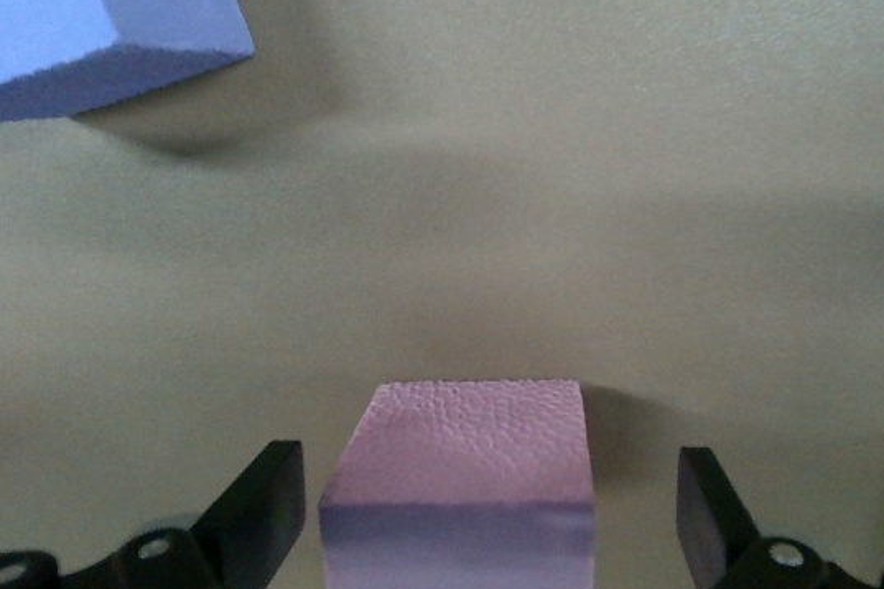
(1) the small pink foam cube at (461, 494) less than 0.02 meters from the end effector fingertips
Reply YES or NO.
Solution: NO
